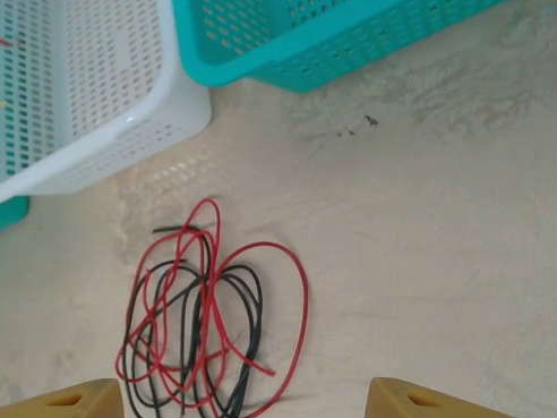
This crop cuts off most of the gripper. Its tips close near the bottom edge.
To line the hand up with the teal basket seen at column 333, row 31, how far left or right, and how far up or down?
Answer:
Roughly 4.5cm right and 6.5cm up.
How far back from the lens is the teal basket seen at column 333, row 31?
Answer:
Looks like 23.5cm.
